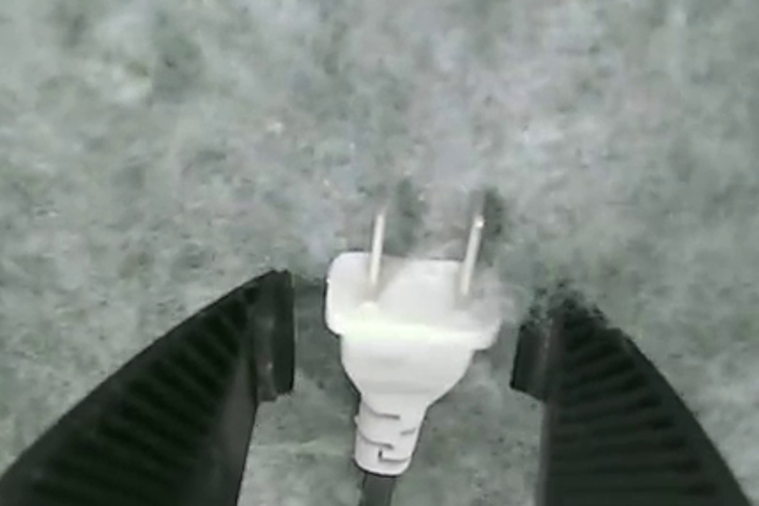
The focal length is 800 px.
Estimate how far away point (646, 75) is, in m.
0.12
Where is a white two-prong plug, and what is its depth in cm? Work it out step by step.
Position in the image: (411, 308)
Edge pixels: (343, 354), (499, 321)
Apparent size = √((499 − 343)² + (354 − 321)²) = 159 px
Real size ≈ 2.5 cm
Distance = focal length × real size / apparent size = 800 × 2.5 / 159 = 12.6 cm
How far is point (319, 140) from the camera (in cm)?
12.8
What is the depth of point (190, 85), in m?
0.12
